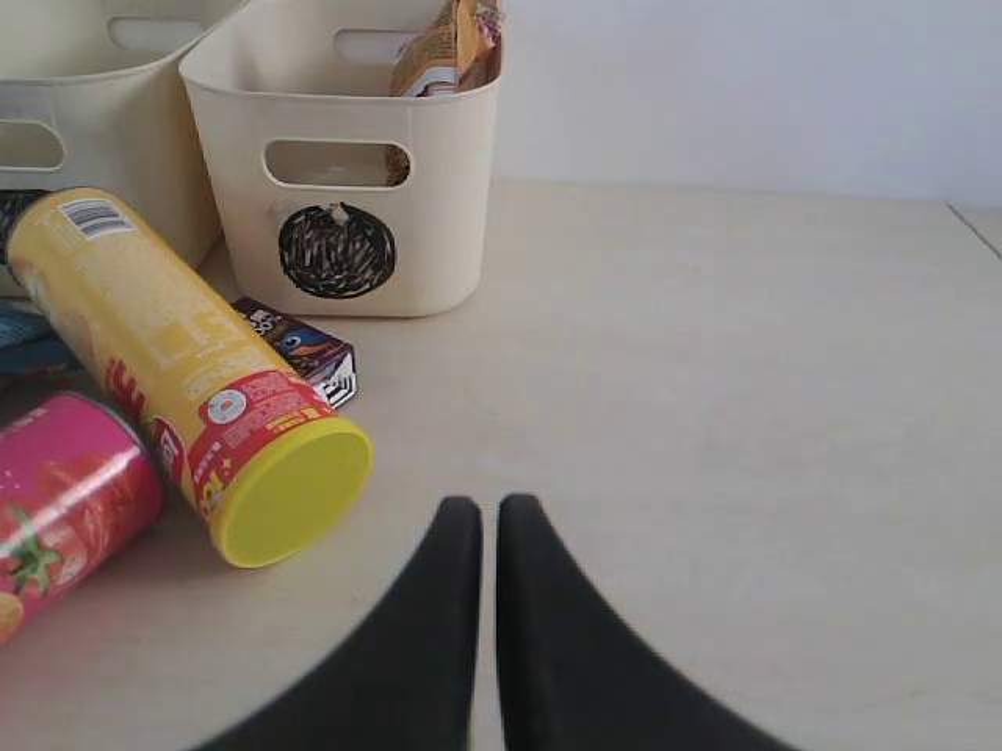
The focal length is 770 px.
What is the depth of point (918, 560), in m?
0.348
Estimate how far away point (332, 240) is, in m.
0.445
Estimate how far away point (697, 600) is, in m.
0.326
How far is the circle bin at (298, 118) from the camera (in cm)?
42.7
